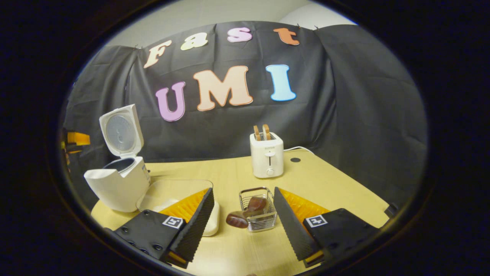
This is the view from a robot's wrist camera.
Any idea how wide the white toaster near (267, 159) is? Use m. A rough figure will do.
Maybe 0.13 m.
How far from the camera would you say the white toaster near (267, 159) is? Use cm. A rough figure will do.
About 46 cm.
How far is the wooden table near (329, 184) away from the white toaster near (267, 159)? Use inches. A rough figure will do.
Straight line: 11 in.
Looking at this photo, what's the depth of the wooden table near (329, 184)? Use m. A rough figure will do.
Estimated at 0.37 m.
